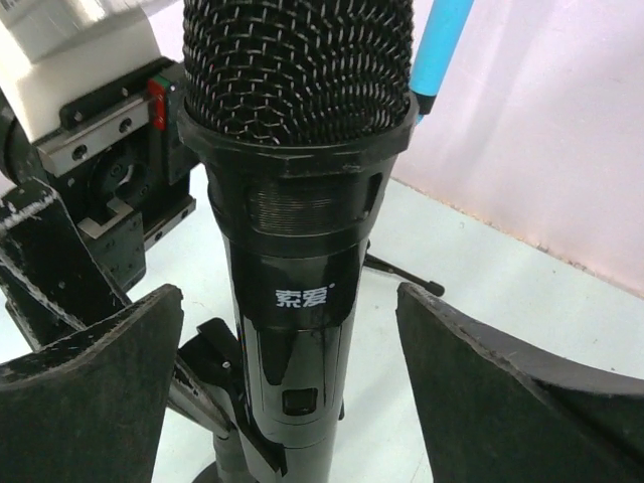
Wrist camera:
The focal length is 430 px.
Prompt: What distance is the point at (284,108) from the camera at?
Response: I'd say 8.2 cm.

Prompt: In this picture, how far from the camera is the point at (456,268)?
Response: I'd estimate 58.2 cm.

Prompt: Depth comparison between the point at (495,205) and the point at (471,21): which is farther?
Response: The point at (495,205) is more distant.

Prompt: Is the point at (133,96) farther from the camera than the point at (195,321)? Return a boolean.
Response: False

